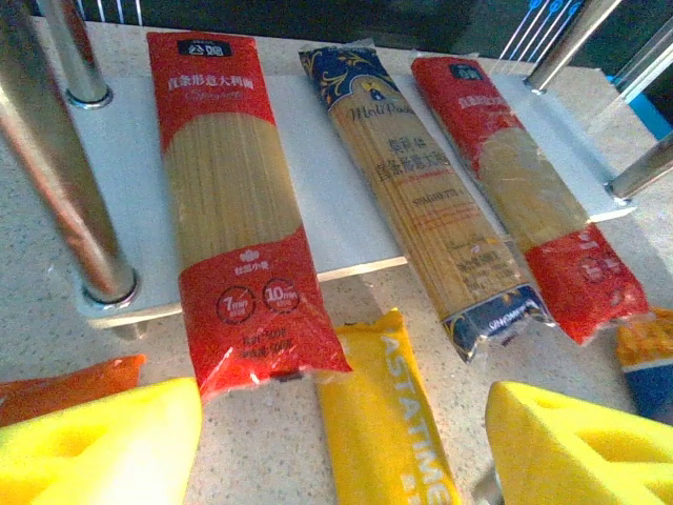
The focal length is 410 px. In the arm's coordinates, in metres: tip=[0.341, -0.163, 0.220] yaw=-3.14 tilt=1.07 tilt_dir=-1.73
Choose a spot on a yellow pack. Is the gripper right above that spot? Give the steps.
Yellow pack: at (386, 451)
Going straight down, the gripper lands at: (249, 474)
Error right in the image ≈ 0.082 m
Error up in the image ≈ 0.013 m
Image right, in the arm's axes = (cos(yaw), sin(yaw)) = (cos(-3.14), sin(-3.14)) = (-1.000, -0.002)
Image up, in the arm's axes = (-sin(yaw), cos(yaw)) = (0.002, -1.000)
Move = error right × image right + error up × image up = 0.082 × (-1.000, -0.002) + 0.013 × (0.002, -1.000) = (-0.082, -0.013) m
Target = tip + move = (0.341, -0.163) + (-0.082, -0.013) = (0.259, -0.176) m
Length of the move = √((-0.082)² + (-0.013)²) = 0.083 m
Lined up (within 0.02 m)? 0.083 ≥ 0.02, so no
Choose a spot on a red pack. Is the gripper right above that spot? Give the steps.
Red pack: at (590, 289)
Going straight down, the gripper lands at: (249, 474)
Error right in the image ≈ 0.222 m
Error up in the image ≈ 0.119 m
Image right, in the arm's axes = (cos(yaw), sin(yaw)) = (cos(-3.14), sin(-3.14)) = (-1.000, -0.002)
Image up, in the arm's axes = (-sin(yaw), cos(yaw)) = (0.002, -1.000)
Move = error right × image right + error up × image up = 0.222 × (-1.000, -0.002) + 0.119 × (0.002, -1.000) = (-0.222, -0.119) m
Target = tip + move = (0.341, -0.163) + (-0.222, -0.119) = (0.119, -0.282) m
Length of the move = √((-0.222)² + (-0.119)²) = 0.252 m
Lined up (within 0.02 m)? 0.252 ≥ 0.02, so no
